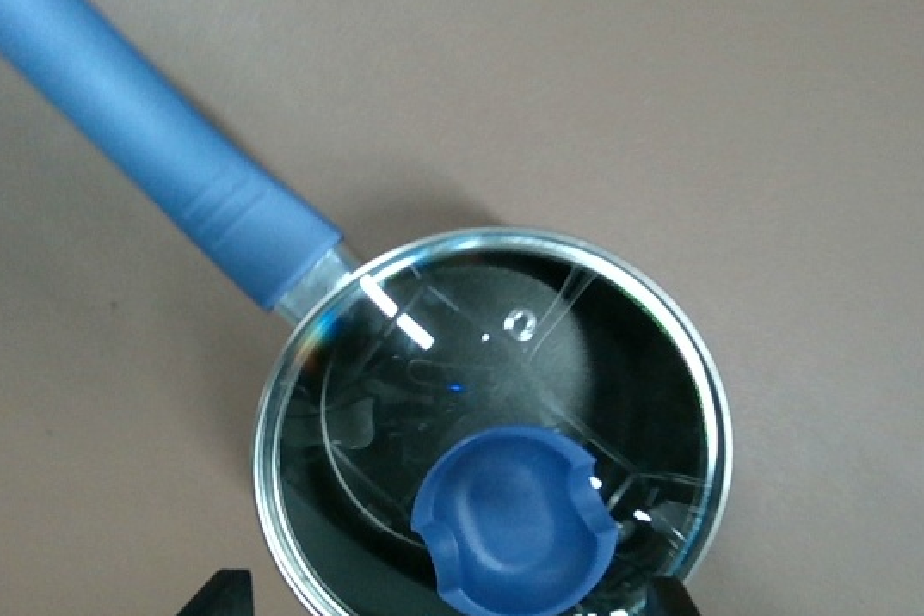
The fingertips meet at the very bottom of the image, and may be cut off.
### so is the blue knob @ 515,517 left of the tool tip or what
No.

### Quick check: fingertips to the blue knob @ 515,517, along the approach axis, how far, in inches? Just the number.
1.3

